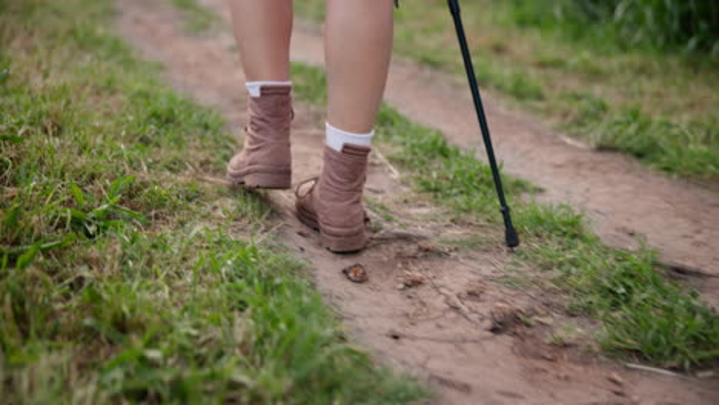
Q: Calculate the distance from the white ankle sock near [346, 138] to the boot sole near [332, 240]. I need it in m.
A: 0.20 metres
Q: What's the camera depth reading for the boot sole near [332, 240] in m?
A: 1.59 metres
